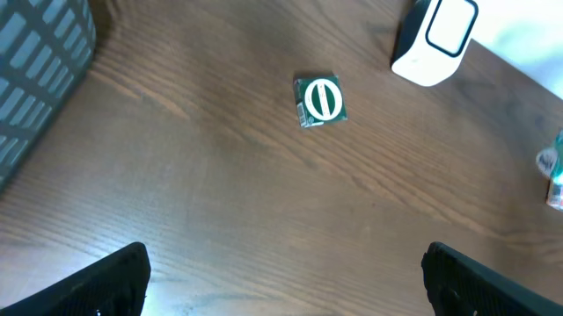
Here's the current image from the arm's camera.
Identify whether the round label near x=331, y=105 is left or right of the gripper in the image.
right

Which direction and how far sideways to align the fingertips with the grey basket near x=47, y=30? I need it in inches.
left by 6.6

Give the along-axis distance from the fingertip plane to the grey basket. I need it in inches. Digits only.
5.9

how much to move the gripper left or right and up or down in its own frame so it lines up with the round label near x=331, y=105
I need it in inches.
right by 2.6 / down by 1.4

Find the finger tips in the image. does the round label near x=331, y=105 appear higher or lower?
higher

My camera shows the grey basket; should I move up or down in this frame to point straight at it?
up

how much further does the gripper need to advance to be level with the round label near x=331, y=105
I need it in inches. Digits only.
12.5

